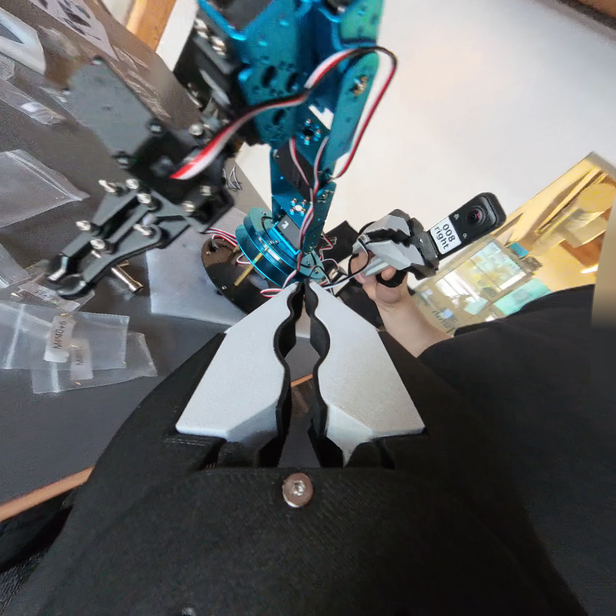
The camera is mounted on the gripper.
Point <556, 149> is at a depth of 1892 mm.
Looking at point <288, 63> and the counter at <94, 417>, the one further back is the counter at <94, 417>.
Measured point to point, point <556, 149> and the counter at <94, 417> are 2841 mm apart.
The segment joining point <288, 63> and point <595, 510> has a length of 300 mm.
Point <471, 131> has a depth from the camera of 2147 mm.
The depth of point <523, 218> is 2265 mm.
